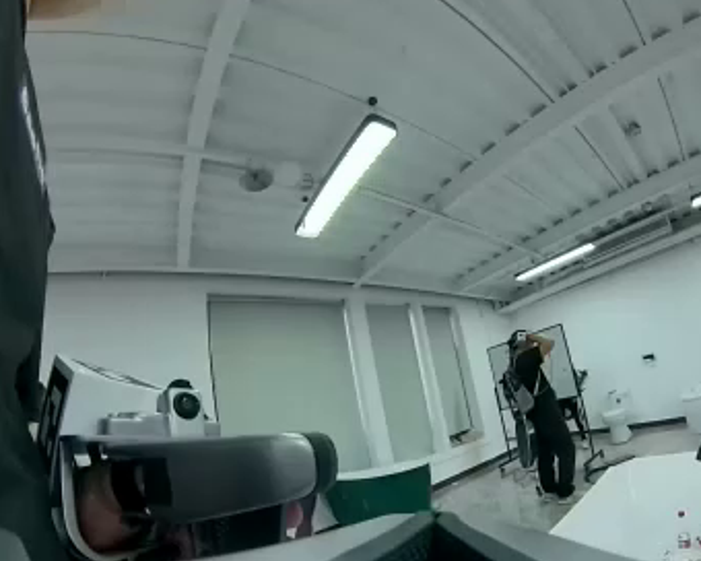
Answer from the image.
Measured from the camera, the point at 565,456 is 2.00 m away.
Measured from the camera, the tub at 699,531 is 0.50 m away.
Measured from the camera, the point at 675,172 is 2.18 m away.
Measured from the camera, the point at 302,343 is 3.72 m away.
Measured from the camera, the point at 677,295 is 2.86 m away.
